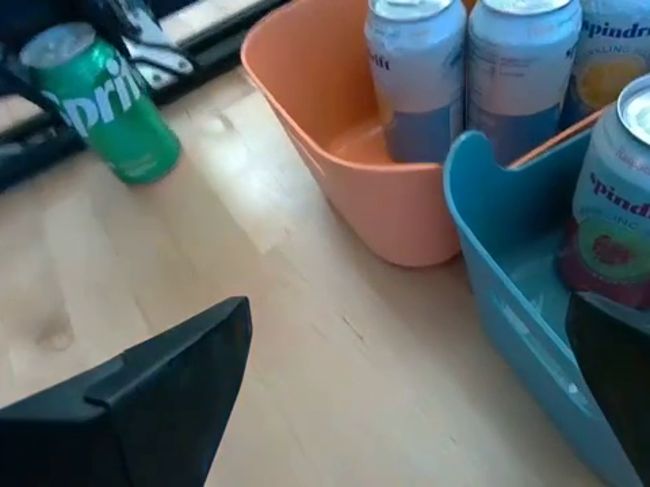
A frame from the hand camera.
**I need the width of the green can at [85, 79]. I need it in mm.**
Roughly 64 millimeters.

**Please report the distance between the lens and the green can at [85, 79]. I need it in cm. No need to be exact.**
Roughly 32 centimeters.

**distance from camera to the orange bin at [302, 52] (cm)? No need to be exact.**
Roughly 31 centimeters.

